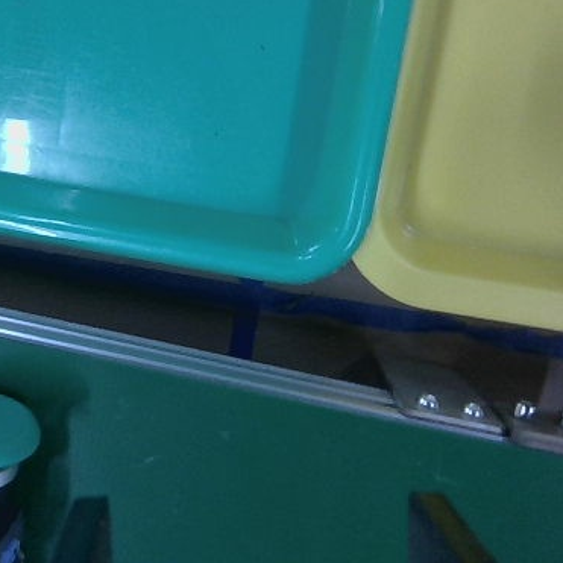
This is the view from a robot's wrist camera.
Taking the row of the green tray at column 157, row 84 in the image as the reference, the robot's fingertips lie below it.
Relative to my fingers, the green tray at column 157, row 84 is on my left.
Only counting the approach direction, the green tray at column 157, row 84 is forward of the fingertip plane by 5 in.
